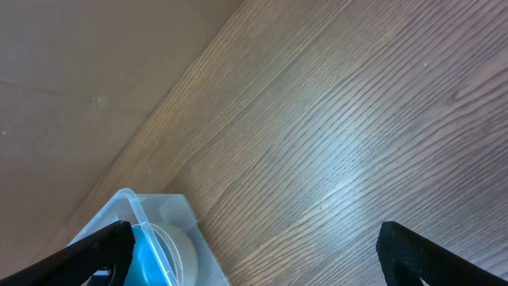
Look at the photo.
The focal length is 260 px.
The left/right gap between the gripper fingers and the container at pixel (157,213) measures eighteen centimetres to the left.
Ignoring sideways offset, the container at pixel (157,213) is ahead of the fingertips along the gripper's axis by thirty-one centimetres.
